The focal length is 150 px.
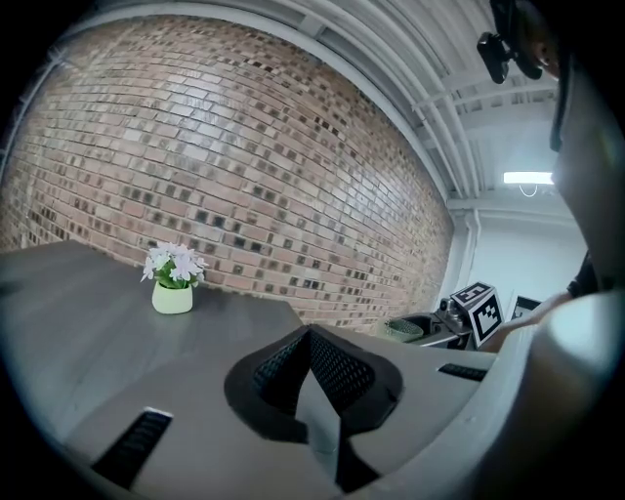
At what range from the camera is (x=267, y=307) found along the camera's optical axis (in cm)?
62.2

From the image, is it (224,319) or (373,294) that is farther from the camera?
(373,294)

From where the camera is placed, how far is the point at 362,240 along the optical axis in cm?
96.6

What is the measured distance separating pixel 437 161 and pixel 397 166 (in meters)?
1.175

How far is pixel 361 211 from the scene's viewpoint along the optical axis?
3.029 ft

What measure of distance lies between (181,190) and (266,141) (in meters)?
0.437

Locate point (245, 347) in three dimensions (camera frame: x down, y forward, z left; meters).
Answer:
(0.265, 0.337, 0.181)

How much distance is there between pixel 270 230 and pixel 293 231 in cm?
11.3

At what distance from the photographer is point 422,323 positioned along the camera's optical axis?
8.67 inches

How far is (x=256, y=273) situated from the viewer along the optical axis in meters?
0.669

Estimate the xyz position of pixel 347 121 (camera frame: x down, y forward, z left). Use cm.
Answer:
(-83.9, 77.1, -22.8)

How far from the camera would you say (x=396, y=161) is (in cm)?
105.2

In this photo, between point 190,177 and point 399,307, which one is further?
point 399,307

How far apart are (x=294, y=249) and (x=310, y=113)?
0.774 meters

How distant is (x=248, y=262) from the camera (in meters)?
0.645

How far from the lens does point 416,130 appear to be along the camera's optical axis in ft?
4.162

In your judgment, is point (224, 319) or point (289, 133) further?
point (289, 133)
